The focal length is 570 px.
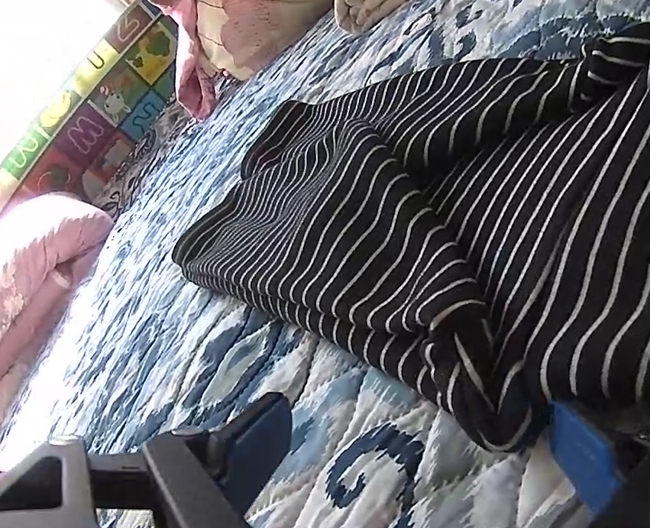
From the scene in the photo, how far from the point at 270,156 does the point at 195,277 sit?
0.400 feet

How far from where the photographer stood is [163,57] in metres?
1.785

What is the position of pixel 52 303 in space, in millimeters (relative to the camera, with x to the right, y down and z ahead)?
(-655, 90, 1246)

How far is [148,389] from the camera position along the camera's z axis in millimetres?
406

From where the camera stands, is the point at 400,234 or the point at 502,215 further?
the point at 400,234

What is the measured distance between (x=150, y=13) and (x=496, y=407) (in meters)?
1.904

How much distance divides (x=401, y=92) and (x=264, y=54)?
0.867 meters

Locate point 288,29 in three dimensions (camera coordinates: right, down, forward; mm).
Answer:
(-84, -460, 1060)

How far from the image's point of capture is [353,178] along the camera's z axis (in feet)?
0.896

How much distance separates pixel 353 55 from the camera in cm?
59.3

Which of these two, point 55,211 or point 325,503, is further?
point 55,211

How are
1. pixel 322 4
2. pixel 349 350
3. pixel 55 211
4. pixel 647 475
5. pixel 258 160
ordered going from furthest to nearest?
pixel 55 211, pixel 322 4, pixel 258 160, pixel 349 350, pixel 647 475

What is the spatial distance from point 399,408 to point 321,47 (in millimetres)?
677

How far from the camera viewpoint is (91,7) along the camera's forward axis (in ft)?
5.838

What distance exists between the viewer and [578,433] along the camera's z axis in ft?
0.355

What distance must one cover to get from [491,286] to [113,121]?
71.68 inches

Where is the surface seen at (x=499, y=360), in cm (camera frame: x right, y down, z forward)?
(5.1, 2.8, 16.0)

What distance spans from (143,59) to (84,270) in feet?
2.746

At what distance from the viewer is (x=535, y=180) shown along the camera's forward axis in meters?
0.205

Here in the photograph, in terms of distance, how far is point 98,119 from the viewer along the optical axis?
1745mm

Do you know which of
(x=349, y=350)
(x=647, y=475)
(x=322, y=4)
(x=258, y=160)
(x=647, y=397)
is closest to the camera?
(x=647, y=475)

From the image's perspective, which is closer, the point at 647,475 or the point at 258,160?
the point at 647,475

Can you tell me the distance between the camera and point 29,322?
1.227 meters
